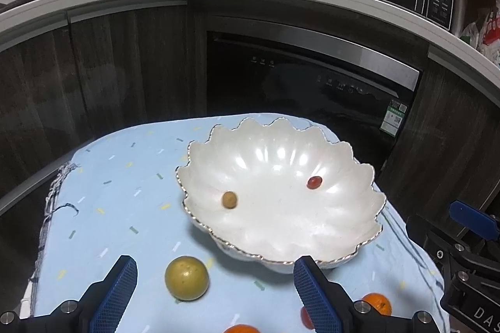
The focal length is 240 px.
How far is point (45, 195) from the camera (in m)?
0.52
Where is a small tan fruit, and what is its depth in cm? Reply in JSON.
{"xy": [229, 200], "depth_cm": 32.9}
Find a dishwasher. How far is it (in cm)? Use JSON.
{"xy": [308, 86], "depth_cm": 53.1}
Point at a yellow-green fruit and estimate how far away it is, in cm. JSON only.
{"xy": [186, 278], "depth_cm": 23.1}
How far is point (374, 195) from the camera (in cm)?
28.3
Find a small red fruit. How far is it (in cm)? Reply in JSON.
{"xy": [314, 182], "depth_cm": 36.2}
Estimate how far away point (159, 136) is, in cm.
48.3
